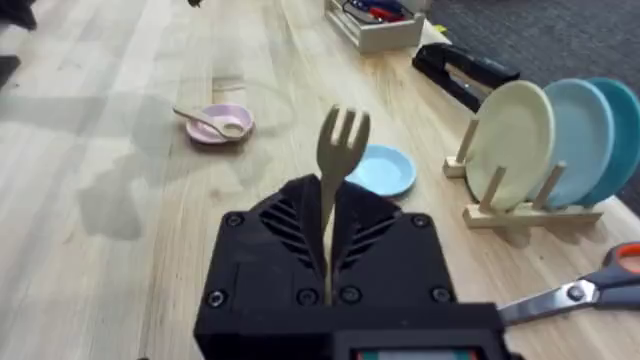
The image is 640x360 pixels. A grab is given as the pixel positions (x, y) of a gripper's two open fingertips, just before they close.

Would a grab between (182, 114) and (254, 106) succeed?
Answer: No

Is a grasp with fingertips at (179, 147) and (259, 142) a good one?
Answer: No

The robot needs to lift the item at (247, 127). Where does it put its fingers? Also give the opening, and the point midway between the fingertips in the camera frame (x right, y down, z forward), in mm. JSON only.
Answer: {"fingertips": [[182, 133], [258, 120]], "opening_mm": 90, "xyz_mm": [-125, -58, 444]}

